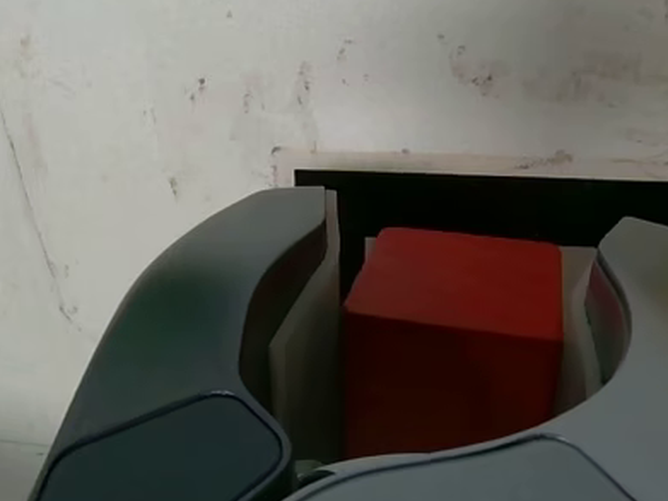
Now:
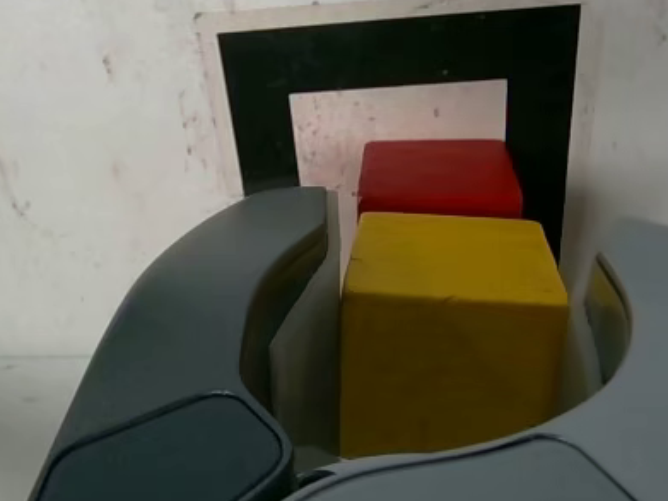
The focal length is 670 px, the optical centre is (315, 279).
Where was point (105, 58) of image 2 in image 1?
[171, 179]
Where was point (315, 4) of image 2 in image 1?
[404, 152]
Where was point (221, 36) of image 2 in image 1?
[298, 172]
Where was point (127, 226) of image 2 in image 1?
hidden
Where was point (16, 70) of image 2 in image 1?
[77, 181]
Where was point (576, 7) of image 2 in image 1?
out of view
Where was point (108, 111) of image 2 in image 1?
[169, 231]
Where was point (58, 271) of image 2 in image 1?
hidden
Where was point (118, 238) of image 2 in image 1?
hidden
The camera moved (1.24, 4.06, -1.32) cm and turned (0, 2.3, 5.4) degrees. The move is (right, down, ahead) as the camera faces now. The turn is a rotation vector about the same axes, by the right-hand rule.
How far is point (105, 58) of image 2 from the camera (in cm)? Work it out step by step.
In image 1: (171, 179)
Lens distortion: small
Corrected for the turn = (171, 179) rotated by (0, -2.3, -5.4) degrees = (134, 193)
Parallax in y = 193 - 58 = 135 px
Pixels from centre = 193 - 279 = -86 px
Depth = (focal length * move down - pixels from centre * move ahead) / parallax = (670 * 4.06 - (-86) * (-1.32)) / 135 = (2720.2 - 113.52) / 135 = 2606.68 / 135 = 19.3 cm
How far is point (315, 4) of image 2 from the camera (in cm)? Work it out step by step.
In image 1: (404, 152)
Lens distortion: small
Corrected for the turn = (404, 152) rotated by (0, -2.3, -5.4) degrees = (365, 146)
Parallax in y = 146 - 4 = 142 px
Pixels from centre = 146 - 279 = -133 px
Depth = (focal length * move down - pixels from centre * move ahead) / parallax = (670 * 4.06 - (-133) * (-1.32)) / 142 = (2720.2 - 175.56) / 142 = 2544.64 / 142 = 17.9 cm
